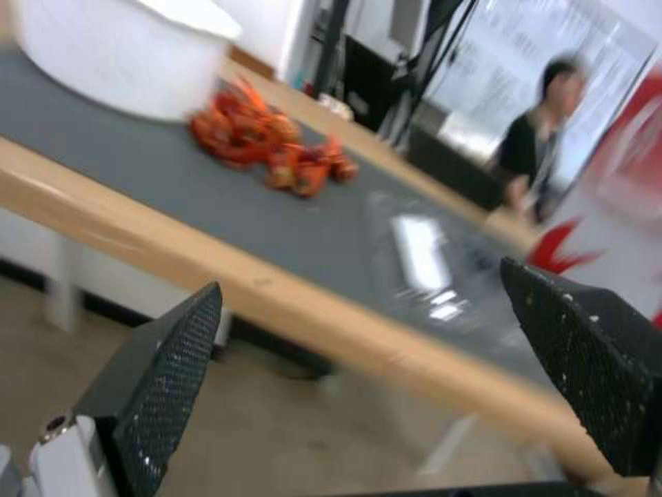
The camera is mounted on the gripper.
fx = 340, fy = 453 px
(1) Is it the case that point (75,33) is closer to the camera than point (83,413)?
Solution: no
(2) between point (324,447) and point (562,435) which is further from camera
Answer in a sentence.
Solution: Comparing point (562,435) and point (324,447), the more distant object is point (324,447).
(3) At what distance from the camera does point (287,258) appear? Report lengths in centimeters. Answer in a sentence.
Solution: The distance from the camera to point (287,258) is 28.9 centimeters.
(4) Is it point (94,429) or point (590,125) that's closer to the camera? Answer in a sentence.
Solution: Of point (590,125) and point (94,429), the one nearer the lens is point (94,429).
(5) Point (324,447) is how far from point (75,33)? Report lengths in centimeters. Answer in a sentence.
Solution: Between point (75,33) and point (324,447), the distance is 105.2 centimeters.
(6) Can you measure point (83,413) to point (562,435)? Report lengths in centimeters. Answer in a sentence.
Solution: Measured in 3D, the distance from point (83,413) to point (562,435) is 35.8 centimeters.
